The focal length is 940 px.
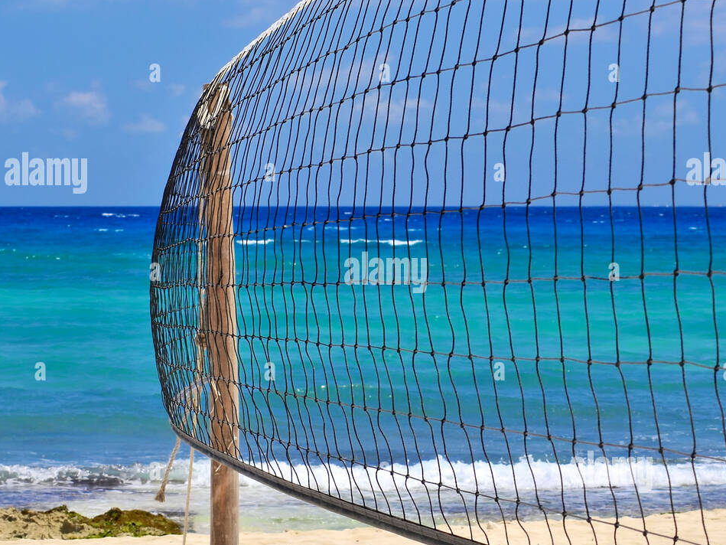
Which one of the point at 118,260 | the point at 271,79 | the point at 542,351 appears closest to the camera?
the point at 271,79

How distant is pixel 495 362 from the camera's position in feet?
48.1

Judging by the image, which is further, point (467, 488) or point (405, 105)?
point (467, 488)

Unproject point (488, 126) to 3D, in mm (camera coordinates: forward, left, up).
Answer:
(2868, -381, 442)

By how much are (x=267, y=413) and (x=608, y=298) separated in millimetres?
11593

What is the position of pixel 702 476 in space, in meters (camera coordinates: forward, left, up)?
(7.70, -2.82, -1.69)

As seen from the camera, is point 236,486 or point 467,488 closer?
point 236,486

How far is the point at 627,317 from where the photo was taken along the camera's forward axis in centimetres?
1844

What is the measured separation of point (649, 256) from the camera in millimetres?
31943

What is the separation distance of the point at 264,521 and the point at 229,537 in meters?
2.83

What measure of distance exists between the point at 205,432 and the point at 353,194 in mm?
1318

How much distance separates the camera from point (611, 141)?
2535 mm

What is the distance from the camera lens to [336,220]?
3468 millimetres

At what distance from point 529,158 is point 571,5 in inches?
18.4

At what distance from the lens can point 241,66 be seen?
4.10 metres

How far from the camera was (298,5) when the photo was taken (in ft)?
12.6

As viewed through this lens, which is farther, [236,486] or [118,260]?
[118,260]

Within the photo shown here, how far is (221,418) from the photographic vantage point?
153 inches

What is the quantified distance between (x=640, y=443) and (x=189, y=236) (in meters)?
6.07

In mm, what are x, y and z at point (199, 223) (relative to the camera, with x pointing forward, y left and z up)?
(4084, 704, 208)

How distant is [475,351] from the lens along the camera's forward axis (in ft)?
51.5

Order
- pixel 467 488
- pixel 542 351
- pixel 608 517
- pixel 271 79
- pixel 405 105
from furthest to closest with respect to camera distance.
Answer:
pixel 542 351 → pixel 467 488 → pixel 608 517 → pixel 271 79 → pixel 405 105

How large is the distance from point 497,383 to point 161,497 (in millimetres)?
8062
